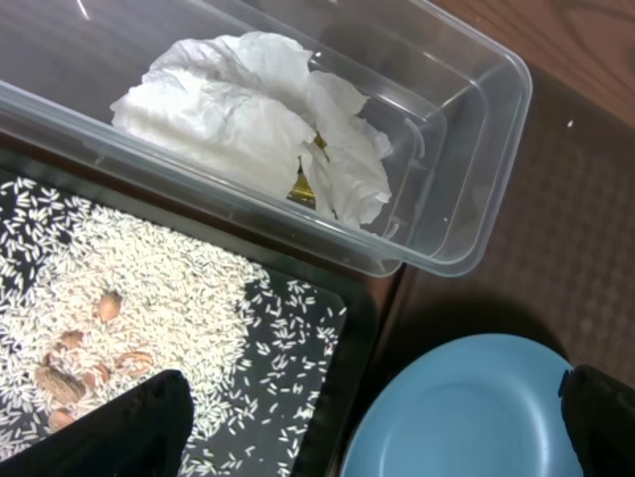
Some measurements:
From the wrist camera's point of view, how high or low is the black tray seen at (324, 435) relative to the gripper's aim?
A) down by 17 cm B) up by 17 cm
A
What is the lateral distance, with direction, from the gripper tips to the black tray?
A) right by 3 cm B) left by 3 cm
B
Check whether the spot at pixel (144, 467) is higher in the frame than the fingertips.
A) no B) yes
A
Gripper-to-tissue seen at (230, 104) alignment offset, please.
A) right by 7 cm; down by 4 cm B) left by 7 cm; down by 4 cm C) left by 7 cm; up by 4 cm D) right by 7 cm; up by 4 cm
C
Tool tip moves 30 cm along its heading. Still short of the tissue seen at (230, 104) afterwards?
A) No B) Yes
A
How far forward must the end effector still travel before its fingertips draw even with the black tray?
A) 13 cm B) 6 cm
A
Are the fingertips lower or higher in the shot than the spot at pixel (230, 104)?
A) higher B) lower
B
